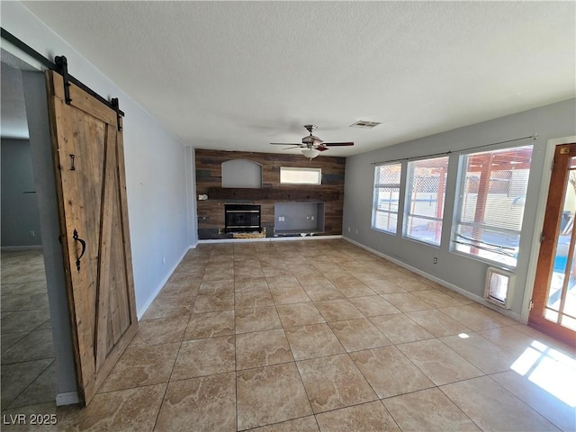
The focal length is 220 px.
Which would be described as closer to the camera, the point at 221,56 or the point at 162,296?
the point at 221,56

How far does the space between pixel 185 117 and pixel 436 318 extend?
13.9 feet

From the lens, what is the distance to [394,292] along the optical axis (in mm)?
3428

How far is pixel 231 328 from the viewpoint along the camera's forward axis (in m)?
2.49

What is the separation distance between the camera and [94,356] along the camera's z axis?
167 centimetres

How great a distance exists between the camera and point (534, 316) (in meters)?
2.60

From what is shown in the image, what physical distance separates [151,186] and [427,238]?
4.68 metres

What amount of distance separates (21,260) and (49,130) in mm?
5152

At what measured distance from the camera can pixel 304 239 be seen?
671 cm

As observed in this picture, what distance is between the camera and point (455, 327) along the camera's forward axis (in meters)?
2.58

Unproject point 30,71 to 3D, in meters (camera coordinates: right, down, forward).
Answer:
(-1.53, -0.86, 1.33)

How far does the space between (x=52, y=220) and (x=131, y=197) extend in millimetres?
1085

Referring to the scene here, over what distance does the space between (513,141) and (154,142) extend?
476cm

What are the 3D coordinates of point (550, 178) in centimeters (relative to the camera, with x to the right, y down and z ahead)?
(289, -41, 247)

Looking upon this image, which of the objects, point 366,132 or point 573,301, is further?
point 366,132

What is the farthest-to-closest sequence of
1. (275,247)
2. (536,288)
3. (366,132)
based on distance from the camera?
(275,247)
(366,132)
(536,288)

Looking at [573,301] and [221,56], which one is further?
[573,301]

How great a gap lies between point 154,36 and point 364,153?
537cm

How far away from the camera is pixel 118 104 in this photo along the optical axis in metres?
2.14

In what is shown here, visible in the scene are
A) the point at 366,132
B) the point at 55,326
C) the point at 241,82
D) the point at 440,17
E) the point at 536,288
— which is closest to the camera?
the point at 440,17

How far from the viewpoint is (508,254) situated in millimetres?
2918

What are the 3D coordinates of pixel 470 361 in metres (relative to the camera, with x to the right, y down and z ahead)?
(1.68, 1.34, 2.06)

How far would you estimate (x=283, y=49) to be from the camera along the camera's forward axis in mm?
1556
